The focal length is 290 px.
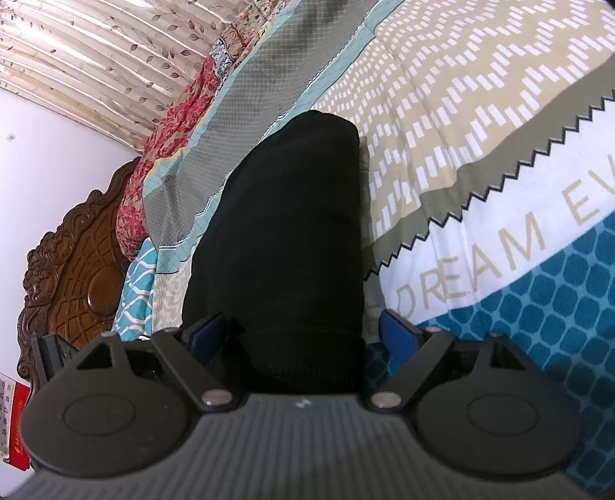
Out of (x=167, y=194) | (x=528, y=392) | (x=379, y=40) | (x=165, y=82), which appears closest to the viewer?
(x=528, y=392)

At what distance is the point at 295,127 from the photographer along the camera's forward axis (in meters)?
0.197

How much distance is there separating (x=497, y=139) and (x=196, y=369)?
0.156 meters

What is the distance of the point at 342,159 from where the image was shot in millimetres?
173

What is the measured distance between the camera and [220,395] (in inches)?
2.23

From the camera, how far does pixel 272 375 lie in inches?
4.29

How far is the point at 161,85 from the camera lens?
117.3cm

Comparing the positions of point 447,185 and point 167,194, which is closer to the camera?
point 447,185

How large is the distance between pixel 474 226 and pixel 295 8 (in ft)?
1.955

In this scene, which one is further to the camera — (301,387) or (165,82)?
(165,82)

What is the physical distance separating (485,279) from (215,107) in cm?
76.3

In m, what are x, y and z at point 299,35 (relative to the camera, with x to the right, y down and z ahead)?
(-0.009, -0.435, 0.469)

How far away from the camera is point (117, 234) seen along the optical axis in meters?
0.977

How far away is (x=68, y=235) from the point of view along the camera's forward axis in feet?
3.115

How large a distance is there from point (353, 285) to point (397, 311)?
27 mm

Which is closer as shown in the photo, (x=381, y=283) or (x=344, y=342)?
(x=344, y=342)

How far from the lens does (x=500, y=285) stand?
0.096 meters

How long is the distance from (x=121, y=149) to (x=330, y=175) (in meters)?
1.735

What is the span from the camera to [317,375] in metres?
0.108

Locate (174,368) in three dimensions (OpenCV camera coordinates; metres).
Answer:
(-0.034, 0.032, 0.066)

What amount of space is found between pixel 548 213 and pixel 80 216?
1483 mm

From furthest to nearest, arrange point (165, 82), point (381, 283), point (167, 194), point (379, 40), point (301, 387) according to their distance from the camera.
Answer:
point (165, 82) > point (167, 194) > point (379, 40) > point (381, 283) > point (301, 387)

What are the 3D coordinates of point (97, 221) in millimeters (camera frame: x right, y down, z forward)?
(-962, -126, 1080)
